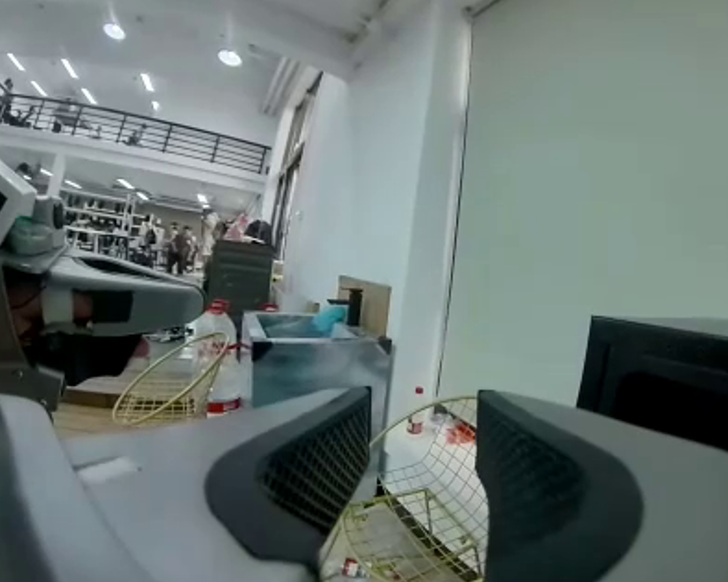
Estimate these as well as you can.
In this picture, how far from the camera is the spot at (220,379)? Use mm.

It's about 1266 millimetres away.

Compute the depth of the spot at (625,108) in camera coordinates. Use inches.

19 inches or so.

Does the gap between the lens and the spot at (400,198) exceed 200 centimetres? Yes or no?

No

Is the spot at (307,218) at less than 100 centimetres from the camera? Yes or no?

No

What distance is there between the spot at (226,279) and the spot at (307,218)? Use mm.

~790 millimetres

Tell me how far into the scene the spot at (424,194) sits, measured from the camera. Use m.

It's about 1.05 metres away.

